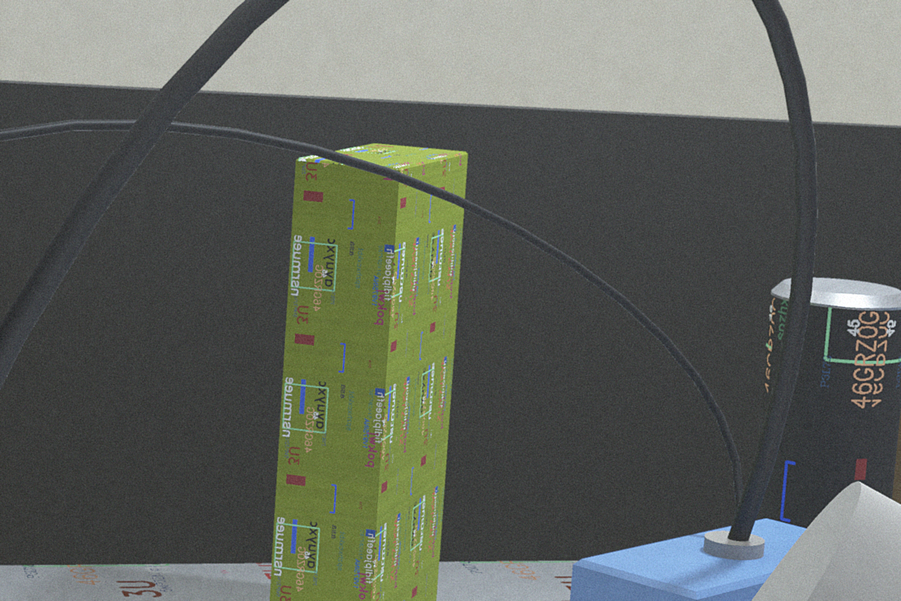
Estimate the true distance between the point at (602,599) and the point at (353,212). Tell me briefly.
About 6.2 inches.

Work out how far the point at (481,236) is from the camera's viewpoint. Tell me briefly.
Roughly 53.3 inches.

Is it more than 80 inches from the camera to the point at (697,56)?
yes

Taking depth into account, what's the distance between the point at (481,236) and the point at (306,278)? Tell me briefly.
Around 20.8 inches.

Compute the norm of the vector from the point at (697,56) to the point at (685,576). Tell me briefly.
Estimated: 115.3 inches.

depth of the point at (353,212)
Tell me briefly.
That's 32.4 inches.

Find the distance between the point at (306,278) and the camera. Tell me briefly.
That's 32.7 inches.

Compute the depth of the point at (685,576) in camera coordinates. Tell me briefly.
Roughly 30.8 inches.

